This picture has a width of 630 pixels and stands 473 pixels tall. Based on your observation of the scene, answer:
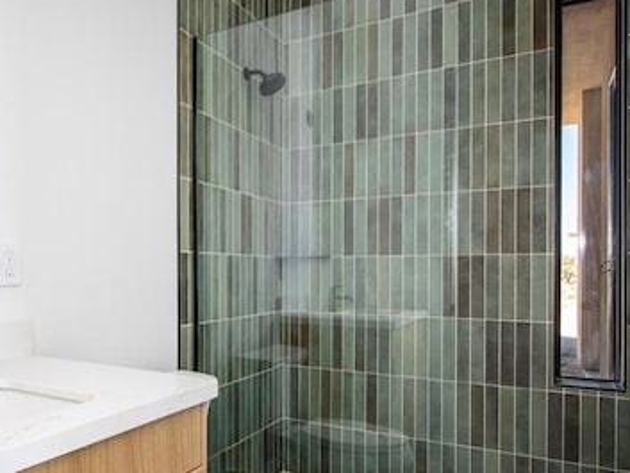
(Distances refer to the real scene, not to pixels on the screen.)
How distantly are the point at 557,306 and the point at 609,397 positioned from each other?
401 mm

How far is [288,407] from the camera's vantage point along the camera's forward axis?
247cm

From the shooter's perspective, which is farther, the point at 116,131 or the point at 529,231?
the point at 529,231

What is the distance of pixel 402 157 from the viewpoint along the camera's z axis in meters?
2.40

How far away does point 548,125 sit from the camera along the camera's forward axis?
2525 millimetres

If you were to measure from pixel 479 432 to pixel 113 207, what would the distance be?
1.79 m

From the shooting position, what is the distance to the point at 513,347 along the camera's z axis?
2.50 meters

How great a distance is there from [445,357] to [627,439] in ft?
2.54

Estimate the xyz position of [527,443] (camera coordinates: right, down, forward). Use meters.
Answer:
(0.86, 0.87, 2.49)

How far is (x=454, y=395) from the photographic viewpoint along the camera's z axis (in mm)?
2397

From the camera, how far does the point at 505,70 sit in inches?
101

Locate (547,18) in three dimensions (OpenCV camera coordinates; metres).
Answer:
(0.92, -0.89, 2.57)

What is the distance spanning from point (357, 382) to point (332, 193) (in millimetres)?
799

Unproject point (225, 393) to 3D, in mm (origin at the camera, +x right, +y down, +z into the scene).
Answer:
(-370, 648, 2247)

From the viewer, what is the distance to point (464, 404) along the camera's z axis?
8.03 ft

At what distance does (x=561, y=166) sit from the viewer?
254 cm

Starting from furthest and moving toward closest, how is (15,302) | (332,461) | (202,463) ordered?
(332,461), (15,302), (202,463)

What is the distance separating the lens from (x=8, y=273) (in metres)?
1.36

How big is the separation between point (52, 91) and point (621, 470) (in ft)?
8.27

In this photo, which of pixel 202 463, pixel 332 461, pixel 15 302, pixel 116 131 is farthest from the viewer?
pixel 332 461

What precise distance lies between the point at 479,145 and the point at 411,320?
80 centimetres

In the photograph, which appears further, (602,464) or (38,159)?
(602,464)

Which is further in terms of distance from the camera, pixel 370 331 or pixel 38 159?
pixel 370 331
